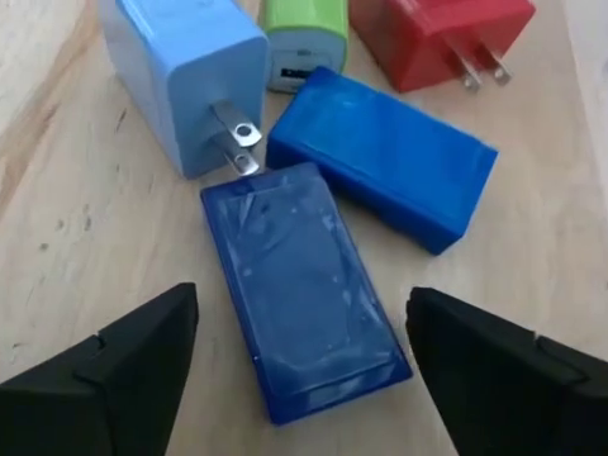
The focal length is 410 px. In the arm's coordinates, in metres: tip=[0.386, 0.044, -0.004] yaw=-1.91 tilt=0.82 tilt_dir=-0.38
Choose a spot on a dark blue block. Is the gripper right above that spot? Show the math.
Dark blue block: at (303, 286)
Spot straight below the gripper: (298, 299)
Gap right in the image ≈ 0.000 m
Gap up in the image ≈ 0.000 m
Image right, in the arm's axes = (cos(yaw), sin(yaw)) = (cos(-1.91), sin(-1.91)) = (-0.333, -0.943)
Image up, in the arm's axes = (-sin(yaw), cos(yaw)) = (0.943, -0.333)
Move = gap right × image right + gap up × image up = 0.000 × (-0.333, -0.943) + 0.000 × (0.943, -0.333) = (0.000, 0.000) m
Target = tip + move = (0.386, 0.044) + (0.000, 0.000) = (0.386, 0.044) m
Length of the move = √(0.000² + 0.000²) = 0.000 m
Lined up (within 0.02 m)? 0.000 < 0.02, so yes
